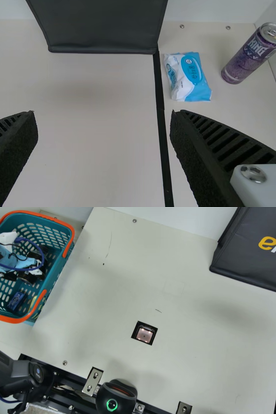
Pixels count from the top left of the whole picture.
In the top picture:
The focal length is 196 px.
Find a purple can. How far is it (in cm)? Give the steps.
Location: (251, 53)
Edge pixels: (243, 45), (263, 63)
Size in the image = sqrt((263 - 243)^2 + (63 - 45)^2) = 27 px
True size ≈ 5.6 cm
Distance from the camera = focal length * true size / size in the image = 196 * 5.6 / 27 = 40.7 cm
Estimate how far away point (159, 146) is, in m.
0.432
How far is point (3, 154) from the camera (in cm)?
7.8
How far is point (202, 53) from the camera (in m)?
0.545
